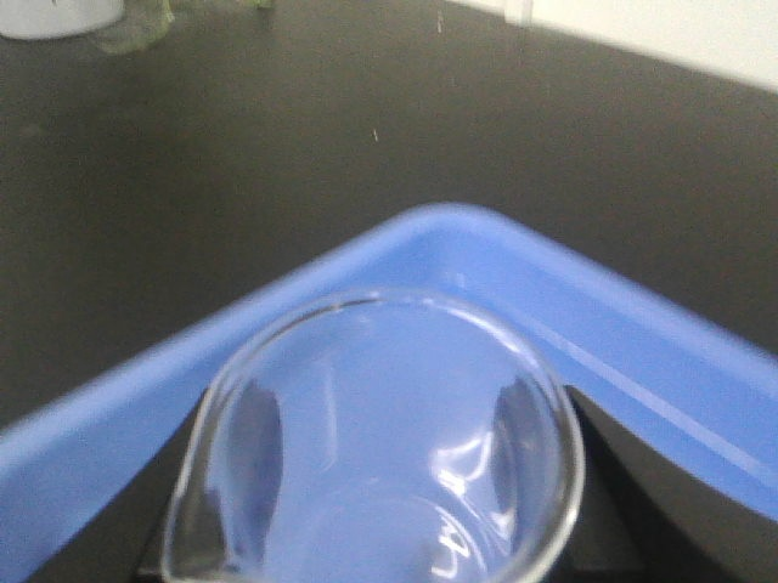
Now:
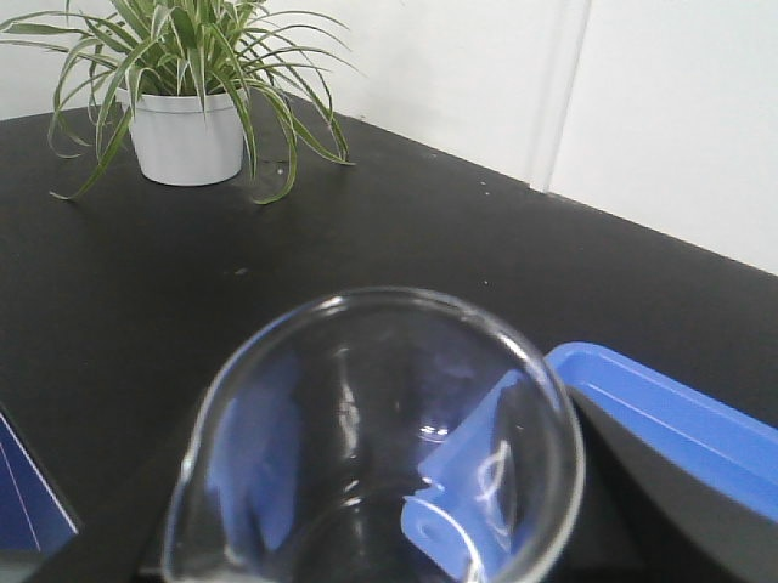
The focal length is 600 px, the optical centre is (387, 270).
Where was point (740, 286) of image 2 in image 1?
out of view
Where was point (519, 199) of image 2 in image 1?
[481, 34]
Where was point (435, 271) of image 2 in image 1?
[310, 125]
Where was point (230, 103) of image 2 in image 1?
out of view
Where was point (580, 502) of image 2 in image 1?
on the gripper
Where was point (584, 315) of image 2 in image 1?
[511, 176]
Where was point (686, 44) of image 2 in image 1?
out of view
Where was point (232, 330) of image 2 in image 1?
out of view
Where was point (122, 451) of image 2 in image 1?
out of view
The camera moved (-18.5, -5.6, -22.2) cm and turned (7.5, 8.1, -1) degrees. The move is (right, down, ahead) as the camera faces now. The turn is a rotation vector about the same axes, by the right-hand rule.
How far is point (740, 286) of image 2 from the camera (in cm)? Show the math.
In image 1: out of view, so can't triangulate
Depth by eye ~ 72.4 cm
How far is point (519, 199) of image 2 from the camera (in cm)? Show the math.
In image 1: (481, 34)
Lens distortion: small
Corrected for the turn = (481, 34) rotated by (-7.5, -8.1, 1) degrees = (396, 124)
Shift in x = 396 - 519 = -123 px
Pixels from centre = 396 - 387 = 9 px
Depth = (focal length * move right - pixels from centre * move ahead) / shift = (600 * (-18.5) - 9 * (-22.2)) / (-123) = (-11100 - (-199.8)) / (-123) = -10900.2 / (-123) = 88.6 cm
